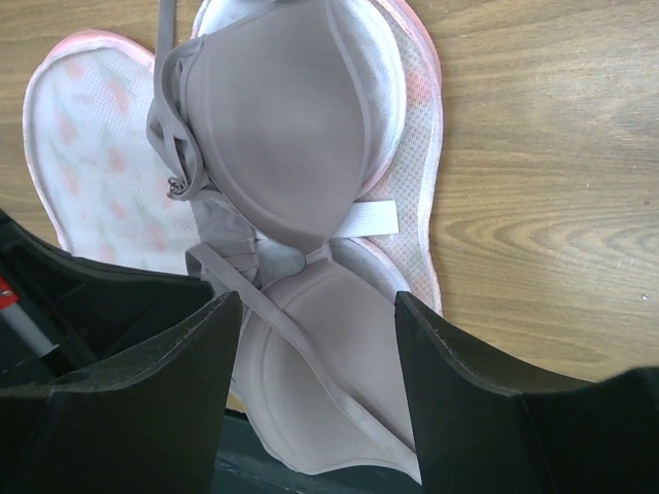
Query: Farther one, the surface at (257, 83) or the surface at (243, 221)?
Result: the surface at (243, 221)
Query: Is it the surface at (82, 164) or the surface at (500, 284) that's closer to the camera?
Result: the surface at (500, 284)
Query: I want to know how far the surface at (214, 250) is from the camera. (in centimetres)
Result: 29 centimeters
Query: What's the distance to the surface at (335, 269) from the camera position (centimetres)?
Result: 26 centimeters
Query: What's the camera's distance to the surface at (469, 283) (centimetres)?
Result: 27 centimeters
